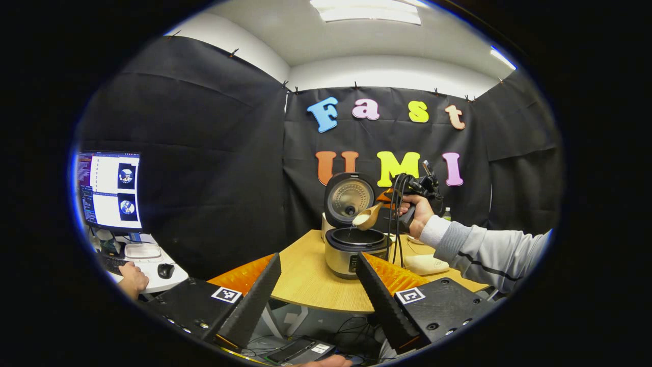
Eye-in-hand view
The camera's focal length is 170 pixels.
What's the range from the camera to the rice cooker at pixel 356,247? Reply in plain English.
44.6 cm.
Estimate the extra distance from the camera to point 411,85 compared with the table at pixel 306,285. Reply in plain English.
68.7 cm, approximately.
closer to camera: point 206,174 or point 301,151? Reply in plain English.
It looks like point 206,174 is nearer.
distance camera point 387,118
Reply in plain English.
It's 111.5 cm away.
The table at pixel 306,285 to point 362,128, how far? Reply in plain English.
It comes to 118.3 cm.
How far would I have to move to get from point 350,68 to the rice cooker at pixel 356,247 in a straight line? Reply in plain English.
Just about 186.4 cm.
